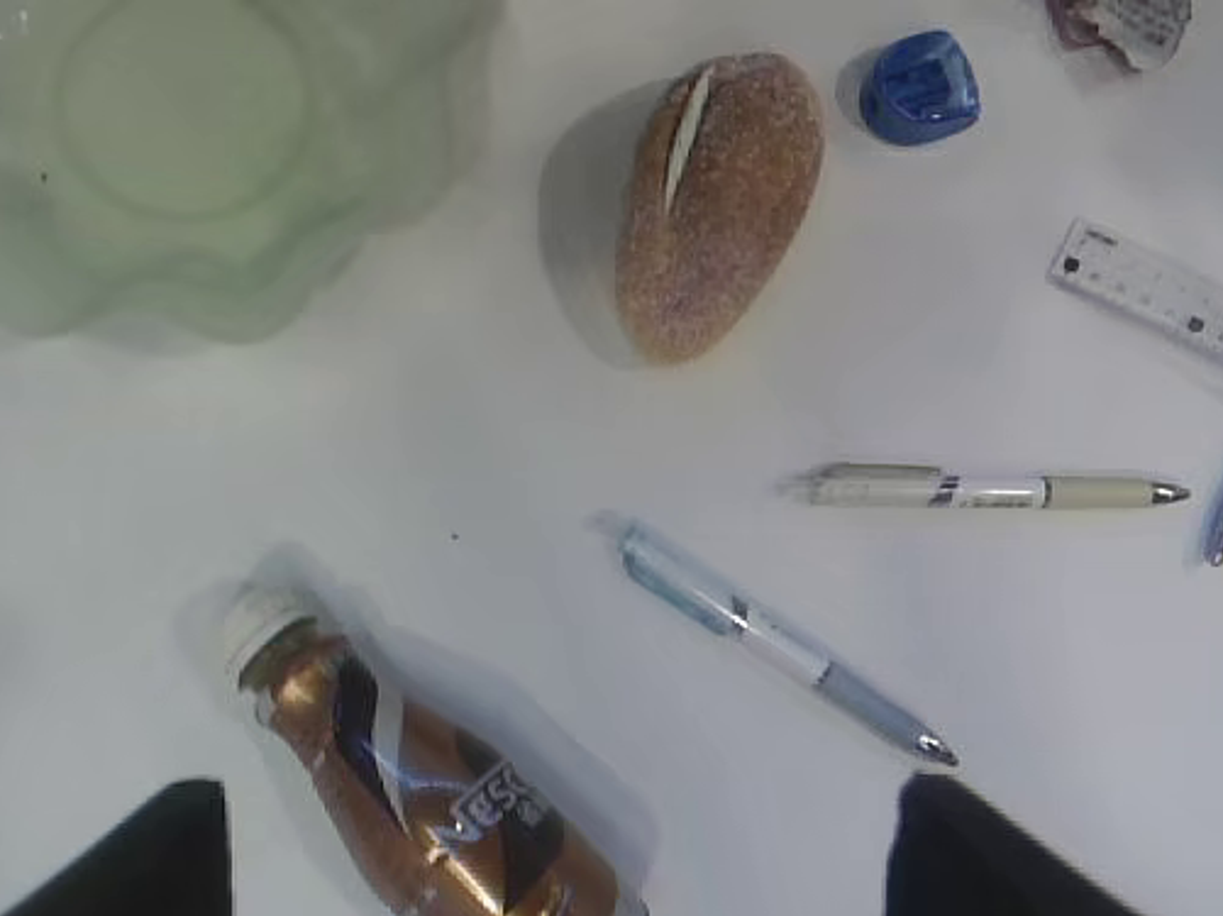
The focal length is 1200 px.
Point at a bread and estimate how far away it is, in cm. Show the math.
Position in the image: (728, 152)
Endpoints: (681, 361), (753, 54)
Size in the image = sqrt((753 - 681)^2 + (361 - 54)^2) = 315 px
Physical size: about 10.6 cm
Depth = focal length * physical size / size in the image = 1200 * 10.6 / 315 = 40.4 cm
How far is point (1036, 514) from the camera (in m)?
0.44
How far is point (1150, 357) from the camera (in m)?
0.45
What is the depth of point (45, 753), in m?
0.41
